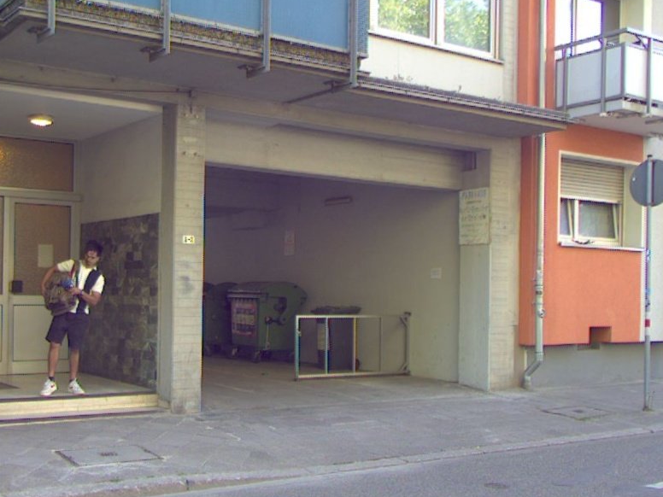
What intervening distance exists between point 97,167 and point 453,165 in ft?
17.7

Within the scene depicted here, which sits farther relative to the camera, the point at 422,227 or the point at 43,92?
the point at 422,227

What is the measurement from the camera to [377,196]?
1462 cm

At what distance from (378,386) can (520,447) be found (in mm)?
2990

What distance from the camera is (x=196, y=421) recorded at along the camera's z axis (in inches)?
335

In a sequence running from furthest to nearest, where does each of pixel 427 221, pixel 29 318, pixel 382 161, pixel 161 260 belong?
pixel 427 221 > pixel 382 161 > pixel 29 318 > pixel 161 260

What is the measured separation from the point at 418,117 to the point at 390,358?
4277 millimetres

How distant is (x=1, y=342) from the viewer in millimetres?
10388

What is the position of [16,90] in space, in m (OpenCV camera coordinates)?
(-3.32, -1.63, 8.54)

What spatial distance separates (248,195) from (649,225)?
6885 millimetres

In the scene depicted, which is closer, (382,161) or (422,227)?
(382,161)

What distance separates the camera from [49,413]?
27.1 feet

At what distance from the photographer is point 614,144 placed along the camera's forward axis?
47.6 feet

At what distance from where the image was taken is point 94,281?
8.96 m

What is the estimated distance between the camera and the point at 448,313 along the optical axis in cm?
1341

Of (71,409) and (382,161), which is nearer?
(71,409)

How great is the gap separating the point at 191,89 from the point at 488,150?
16.6 ft

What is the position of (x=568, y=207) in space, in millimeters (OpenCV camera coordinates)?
(3652, -617, 14335)

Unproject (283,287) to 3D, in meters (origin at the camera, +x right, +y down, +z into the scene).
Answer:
(-0.91, 0.68, 15.44)

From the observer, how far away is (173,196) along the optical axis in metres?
9.32

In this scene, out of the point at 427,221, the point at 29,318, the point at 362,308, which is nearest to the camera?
the point at 29,318

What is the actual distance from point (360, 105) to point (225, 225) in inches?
301

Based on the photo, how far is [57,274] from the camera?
342 inches
